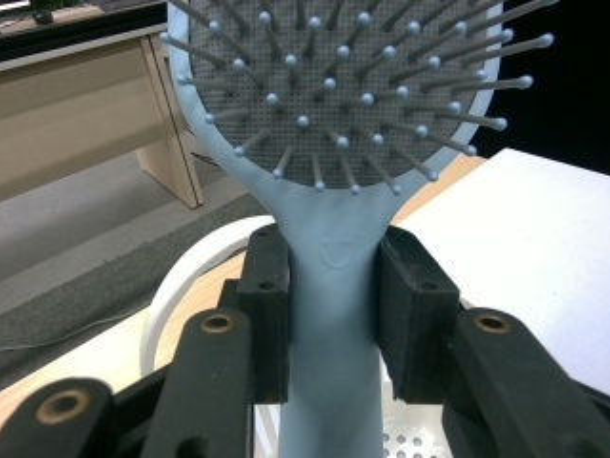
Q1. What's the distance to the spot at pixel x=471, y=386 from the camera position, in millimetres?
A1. 64 mm

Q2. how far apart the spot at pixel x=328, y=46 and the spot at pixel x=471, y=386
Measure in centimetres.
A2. 6.4 cm

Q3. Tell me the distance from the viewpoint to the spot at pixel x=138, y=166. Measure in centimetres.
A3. 202.5 cm

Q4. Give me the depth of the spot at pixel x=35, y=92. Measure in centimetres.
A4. 109.9 cm

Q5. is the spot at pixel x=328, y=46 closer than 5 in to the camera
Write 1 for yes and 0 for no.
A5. 1

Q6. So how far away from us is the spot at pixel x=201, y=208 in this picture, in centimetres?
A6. 167.1 cm

